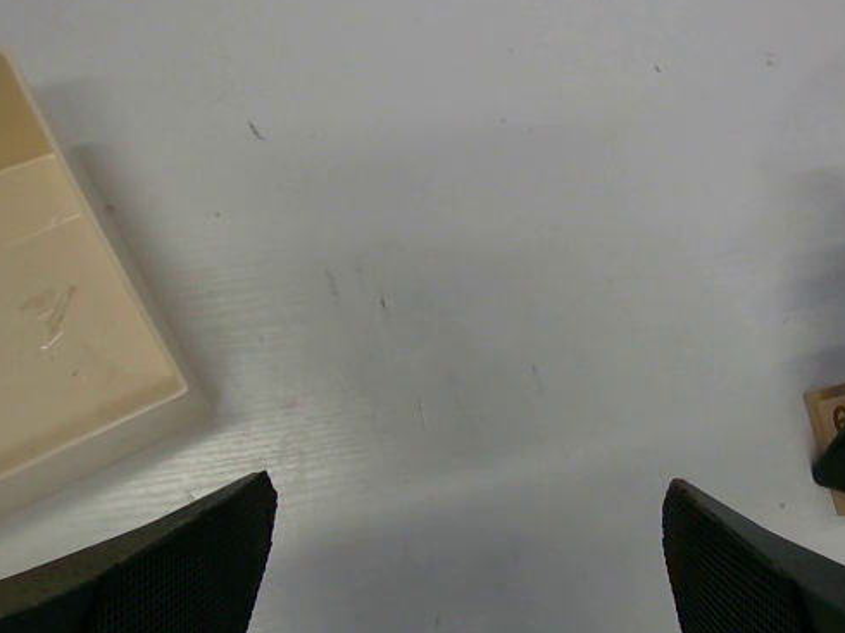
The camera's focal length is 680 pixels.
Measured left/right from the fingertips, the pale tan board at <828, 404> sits 0.194m right.
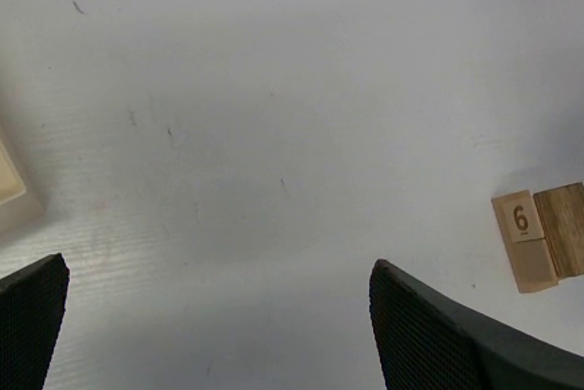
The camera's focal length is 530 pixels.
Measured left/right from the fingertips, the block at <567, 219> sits 0.224m right.
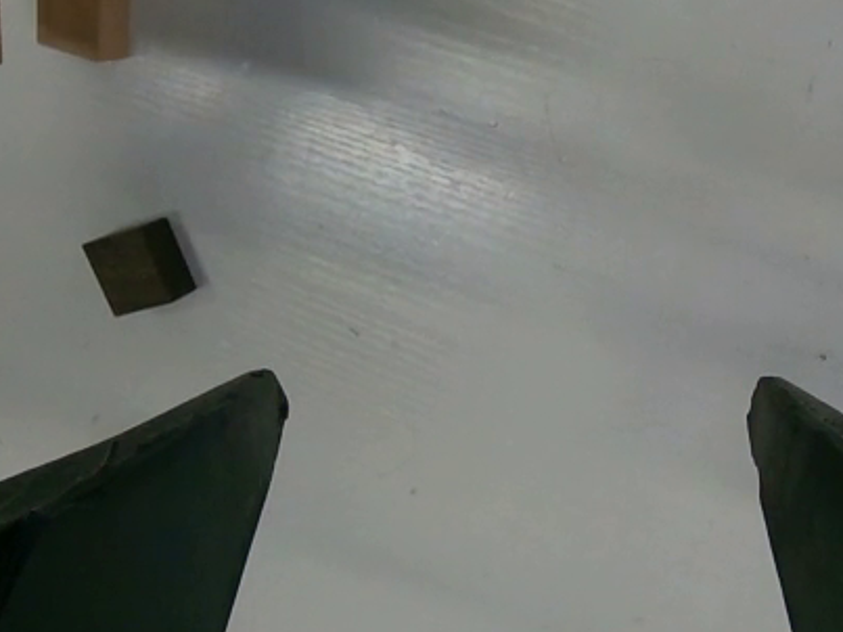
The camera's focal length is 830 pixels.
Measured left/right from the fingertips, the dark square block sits 0.143m left.
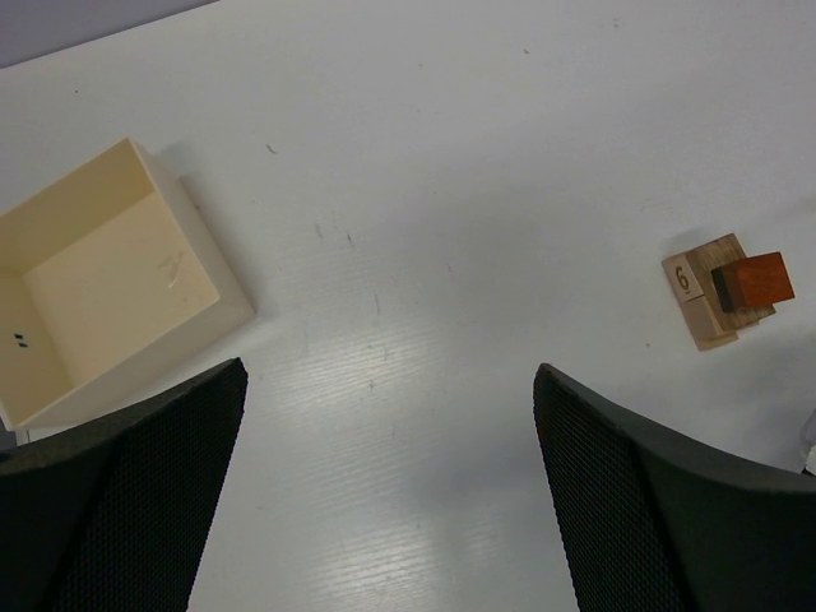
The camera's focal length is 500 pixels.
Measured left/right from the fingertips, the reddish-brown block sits 0.214m right.
